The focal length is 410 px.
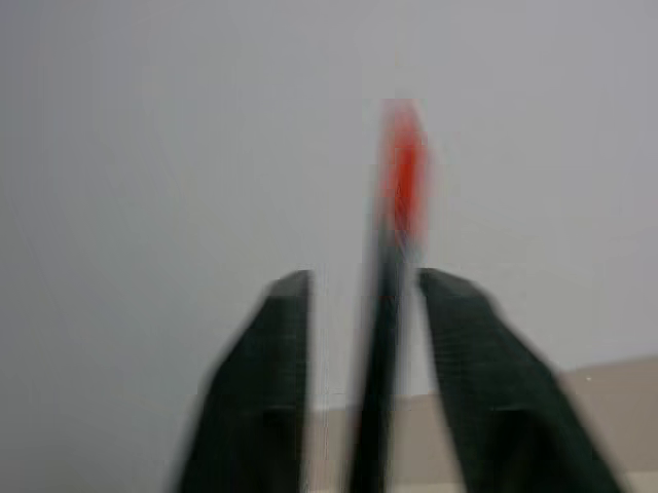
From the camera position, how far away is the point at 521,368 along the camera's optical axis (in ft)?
0.215

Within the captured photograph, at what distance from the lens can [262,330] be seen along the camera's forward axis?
75mm

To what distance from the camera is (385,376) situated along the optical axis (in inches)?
3.53

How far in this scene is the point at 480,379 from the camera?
0.213 ft

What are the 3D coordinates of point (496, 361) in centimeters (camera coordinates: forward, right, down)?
(6.7, 2.8, 1.9)

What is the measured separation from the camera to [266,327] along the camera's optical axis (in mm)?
76

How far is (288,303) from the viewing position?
81mm

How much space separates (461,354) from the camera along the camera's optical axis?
0.070m

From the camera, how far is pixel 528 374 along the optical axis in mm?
65

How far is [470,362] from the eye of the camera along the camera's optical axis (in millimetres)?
68
